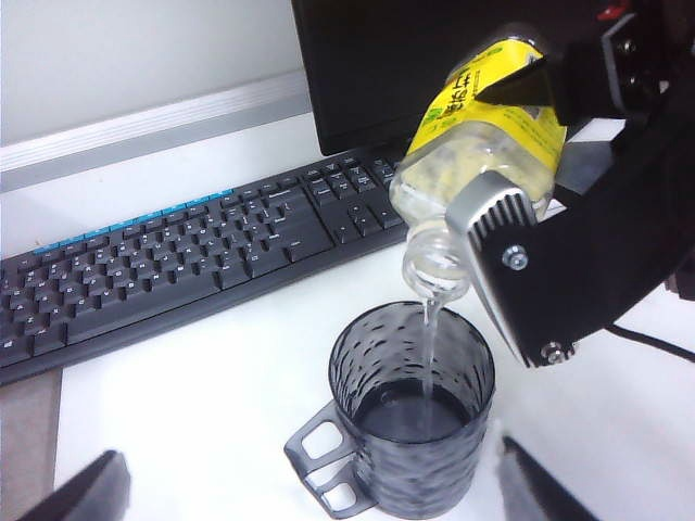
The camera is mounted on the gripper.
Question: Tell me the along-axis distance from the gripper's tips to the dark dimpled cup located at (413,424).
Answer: 6.1 inches

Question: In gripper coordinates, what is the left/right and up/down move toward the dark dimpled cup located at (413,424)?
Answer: Right 1.7 inches; down 6.3 inches

